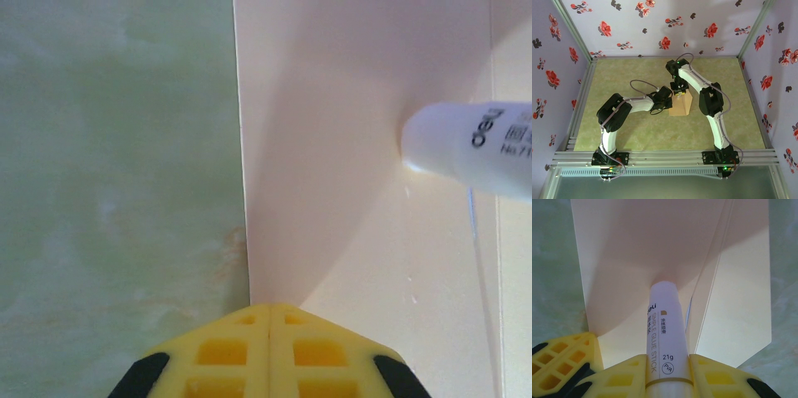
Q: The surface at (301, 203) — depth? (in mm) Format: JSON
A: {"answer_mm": 97}
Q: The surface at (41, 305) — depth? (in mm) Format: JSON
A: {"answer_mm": 74}
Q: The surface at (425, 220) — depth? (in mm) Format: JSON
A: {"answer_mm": 116}
